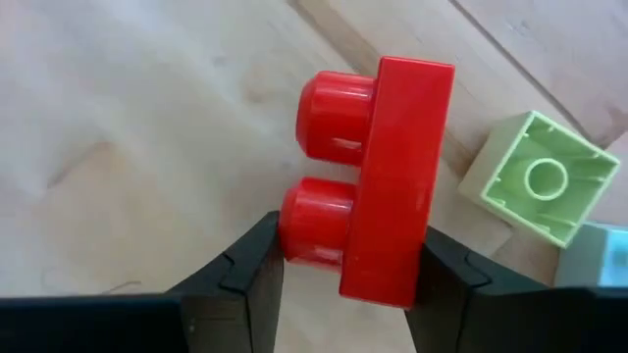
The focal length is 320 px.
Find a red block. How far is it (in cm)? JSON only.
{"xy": [369, 119], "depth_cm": 8.2}
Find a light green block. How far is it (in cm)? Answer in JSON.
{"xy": [540, 175], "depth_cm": 10.3}
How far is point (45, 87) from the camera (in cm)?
13.0
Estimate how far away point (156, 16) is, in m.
0.127
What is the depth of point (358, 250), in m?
0.081
